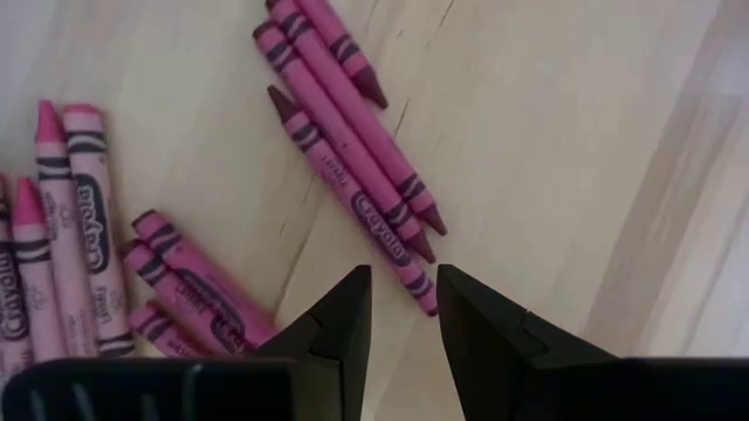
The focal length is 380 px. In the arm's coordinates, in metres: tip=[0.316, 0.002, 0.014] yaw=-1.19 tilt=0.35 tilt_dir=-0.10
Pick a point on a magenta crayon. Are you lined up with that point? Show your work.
Magenta crayon: at (53, 164)
Spot straight below the gripper: (396, 266)
Error right in the image ≈ -0.100 m
Error up in the image ≈ 0.033 m
Image right, in the arm's axes = (cos(yaw), sin(yaw)) = (cos(-1.19), sin(-1.19)) = (0.372, -0.928)
Image up, in the arm's axes = (-sin(yaw), cos(yaw)) = (0.928, 0.372)
Move = error right × image right + error up × image up = -0.100 × (0.372, -0.928) + 0.033 × (0.928, 0.372) = (-0.007, 0.105) m
Target = tip + move = (0.316, 0.002) + (-0.007, 0.105) = (0.309, 0.107) m
Length of the move = √((-0.007)² + 0.105²) = 0.105 m
Lined up (within 0.02 m)? 0.105 ≥ 0.02, so no
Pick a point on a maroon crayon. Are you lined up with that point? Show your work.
Maroon crayon: at (279, 52)
Spot straight below the gripper: (396, 266)
Error right in the image ≈ -0.037 m
Error up in the image ≈ 0.066 m
Image right, in the arm's axes = (cos(yaw), sin(yaw)) = (cos(-1.19), sin(-1.19)) = (0.372, -0.928)
Image up, in the arm's axes = (-sin(yaw), cos(yaw)) = (0.928, 0.372)
Move = error right × image right + error up × image up = -0.037 × (0.372, -0.928) + 0.066 × (0.928, 0.372) = (0.047, 0.059) m
Target = tip + move = (0.316, 0.002) + (0.047, 0.059) = (0.363, 0.061) m
Length of the move = √(0.047² + 0.059²) = 0.075 m
Lined up (within 0.02 m)? 0.075 ≥ 0.02, so no
